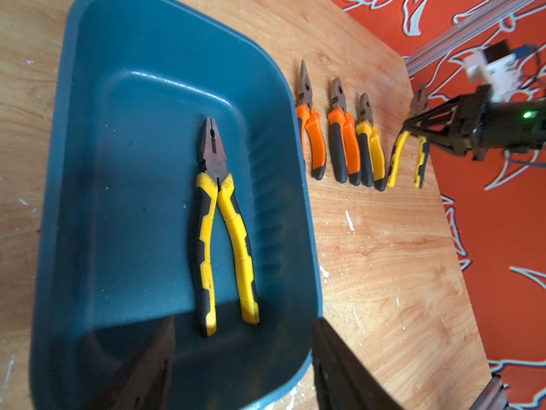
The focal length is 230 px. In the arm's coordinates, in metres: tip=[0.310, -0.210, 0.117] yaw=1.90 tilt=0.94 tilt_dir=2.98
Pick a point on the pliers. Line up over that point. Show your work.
Pliers: at (307, 114)
Spot straight below the gripper: (170, 307)
Gap right in the image ≈ 0.150 m
Gap up in the image ≈ 0.208 m
Image right, in the arm's axes = (cos(yaw), sin(yaw)) = (cos(1.90), sin(1.90)) = (-0.323, 0.946)
Image up, in the arm's axes = (-sin(yaw), cos(yaw)) = (-0.946, -0.323)
Move = gap right × image right + gap up × image up = 0.150 × (-0.323, 0.946) + 0.208 × (-0.946, -0.323) = (-0.245, 0.075) m
New position = tip + move = (0.310, -0.210) + (-0.245, 0.075) = (0.065, -0.135) m
Distance to move = √((-0.245)² + 0.075²) = 0.256 m
Already lined up (within 0.02 m)? 0.256 ≥ 0.02, so no
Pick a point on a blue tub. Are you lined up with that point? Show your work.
Blue tub: at (157, 69)
Spot straight below the gripper: (170, 307)
Gap right in the image ≈ -0.033 m
Gap up in the image ≈ 0.181 m
Image right, in the arm's axes = (cos(yaw), sin(yaw)) = (cos(1.90), sin(1.90)) = (-0.323, 0.946)
Image up, in the arm's axes = (-sin(yaw), cos(yaw)) = (-0.946, -0.323)
Move = gap right × image right + gap up × image up = -0.033 × (-0.323, 0.946) + 0.181 × (-0.946, -0.323) = (-0.161, -0.090) m
New position = tip + move = (0.310, -0.210) + (-0.161, -0.090) = (0.149, -0.300) m
Distance to move = √((-0.161)² + (-0.090)²) = 0.184 m
Lined up (within 0.02 m)? 0.184 ≥ 0.02, so no
